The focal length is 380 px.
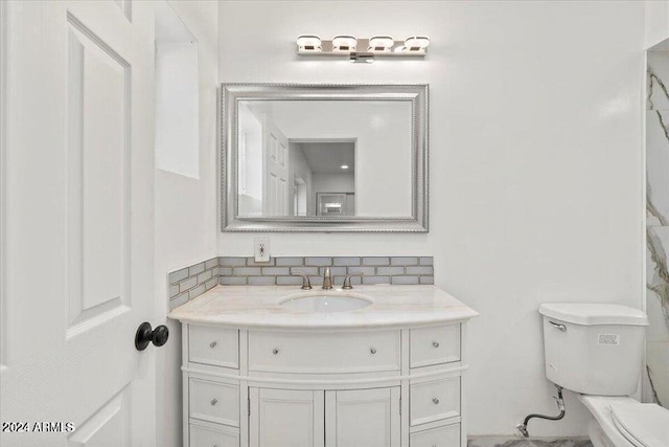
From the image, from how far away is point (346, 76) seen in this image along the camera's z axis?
6.56ft

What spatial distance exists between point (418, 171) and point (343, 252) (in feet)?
1.89

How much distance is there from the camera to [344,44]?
1919mm

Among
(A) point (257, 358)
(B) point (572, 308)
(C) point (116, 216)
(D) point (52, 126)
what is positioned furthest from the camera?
(B) point (572, 308)

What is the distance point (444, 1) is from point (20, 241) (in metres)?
2.12

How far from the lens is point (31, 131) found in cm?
58

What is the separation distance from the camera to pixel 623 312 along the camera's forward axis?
180 cm

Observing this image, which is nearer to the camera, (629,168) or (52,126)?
(52,126)

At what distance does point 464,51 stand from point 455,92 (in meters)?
0.22

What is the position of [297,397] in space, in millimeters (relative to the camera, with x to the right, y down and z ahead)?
(-130, 610, 1344)

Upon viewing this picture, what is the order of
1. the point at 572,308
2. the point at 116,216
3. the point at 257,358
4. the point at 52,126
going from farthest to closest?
the point at 572,308 > the point at 257,358 > the point at 116,216 > the point at 52,126

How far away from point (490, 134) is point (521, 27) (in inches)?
22.7

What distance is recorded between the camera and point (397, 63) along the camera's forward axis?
78.4 inches

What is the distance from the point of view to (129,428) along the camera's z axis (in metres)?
0.89

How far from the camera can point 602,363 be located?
5.75 feet

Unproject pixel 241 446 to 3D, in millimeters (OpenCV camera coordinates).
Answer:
(-332, 800, 1373)

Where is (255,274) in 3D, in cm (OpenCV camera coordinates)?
(-41, 27, 200)

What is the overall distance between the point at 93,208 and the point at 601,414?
2.03 m

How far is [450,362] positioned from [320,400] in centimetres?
50

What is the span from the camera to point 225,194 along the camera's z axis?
199 centimetres

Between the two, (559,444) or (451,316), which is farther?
(559,444)

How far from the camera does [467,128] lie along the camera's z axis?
1979mm

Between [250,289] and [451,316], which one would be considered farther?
[250,289]
